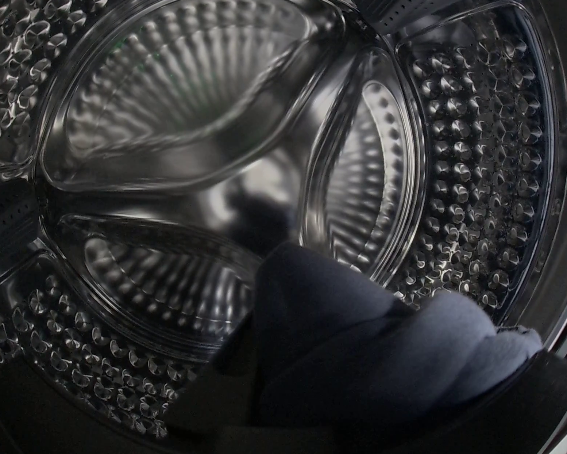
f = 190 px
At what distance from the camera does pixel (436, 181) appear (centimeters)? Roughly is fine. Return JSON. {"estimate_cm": 22}
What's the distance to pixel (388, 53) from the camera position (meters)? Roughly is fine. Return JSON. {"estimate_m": 0.16}
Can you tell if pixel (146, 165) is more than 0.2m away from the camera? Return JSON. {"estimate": false}
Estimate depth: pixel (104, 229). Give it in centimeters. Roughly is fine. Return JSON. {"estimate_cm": 15}
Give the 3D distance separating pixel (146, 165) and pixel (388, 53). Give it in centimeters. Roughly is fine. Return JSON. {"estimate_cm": 30}
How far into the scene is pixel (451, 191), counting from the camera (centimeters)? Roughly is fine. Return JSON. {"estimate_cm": 20}
